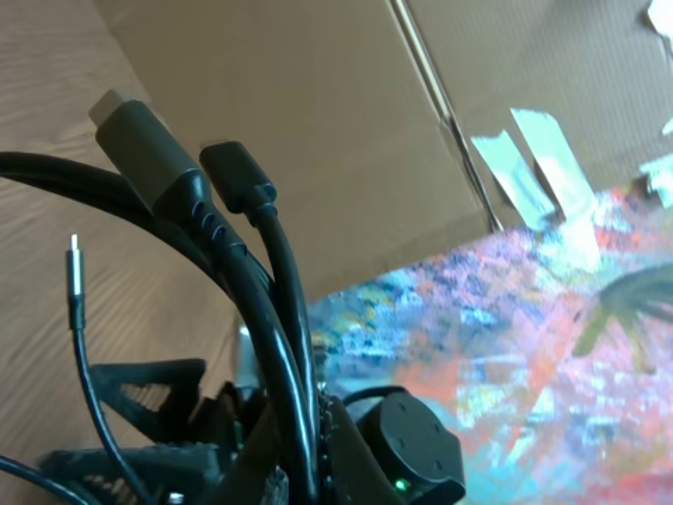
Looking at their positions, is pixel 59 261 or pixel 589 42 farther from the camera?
pixel 589 42

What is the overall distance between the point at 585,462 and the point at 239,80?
1.079 meters

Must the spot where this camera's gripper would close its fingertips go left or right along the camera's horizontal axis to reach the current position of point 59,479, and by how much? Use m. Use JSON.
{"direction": "left", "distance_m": 0.127}

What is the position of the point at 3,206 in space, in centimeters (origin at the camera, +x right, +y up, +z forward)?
(-34.4, 4.7, 44.9)

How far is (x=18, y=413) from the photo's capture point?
1.298 ft

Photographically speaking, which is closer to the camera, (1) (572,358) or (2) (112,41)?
(2) (112,41)

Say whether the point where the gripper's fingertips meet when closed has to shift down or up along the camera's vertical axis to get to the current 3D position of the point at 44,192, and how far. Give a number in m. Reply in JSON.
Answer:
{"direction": "up", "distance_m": 0.102}

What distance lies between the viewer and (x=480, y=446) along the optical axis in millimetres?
1069

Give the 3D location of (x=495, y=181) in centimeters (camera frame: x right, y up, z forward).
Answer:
(26.4, 11.8, 77.4)

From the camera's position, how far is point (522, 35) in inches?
26.50

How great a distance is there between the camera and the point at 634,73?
67.6 cm

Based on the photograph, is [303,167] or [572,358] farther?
[572,358]

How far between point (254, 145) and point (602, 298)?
690 mm

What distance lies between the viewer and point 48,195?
19.84 inches

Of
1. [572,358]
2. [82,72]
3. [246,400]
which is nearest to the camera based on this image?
[246,400]

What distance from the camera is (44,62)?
56.7 centimetres

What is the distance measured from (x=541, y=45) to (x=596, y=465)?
0.899 meters

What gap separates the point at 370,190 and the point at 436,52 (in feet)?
0.789

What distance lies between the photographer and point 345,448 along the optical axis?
7.0 cm

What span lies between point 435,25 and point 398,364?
66.1cm

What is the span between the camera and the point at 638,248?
80.4 centimetres

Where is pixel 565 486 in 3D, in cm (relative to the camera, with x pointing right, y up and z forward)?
(53.2, -54.4, 107.9)

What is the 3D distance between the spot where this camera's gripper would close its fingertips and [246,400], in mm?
217

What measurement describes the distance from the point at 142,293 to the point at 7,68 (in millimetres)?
311

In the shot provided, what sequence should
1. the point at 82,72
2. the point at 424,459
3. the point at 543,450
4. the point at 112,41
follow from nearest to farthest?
1. the point at 424,459
2. the point at 82,72
3. the point at 112,41
4. the point at 543,450

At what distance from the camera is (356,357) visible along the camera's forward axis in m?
1.008

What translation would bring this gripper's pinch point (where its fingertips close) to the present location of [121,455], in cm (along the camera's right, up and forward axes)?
(-10.1, -6.7, 12.4)
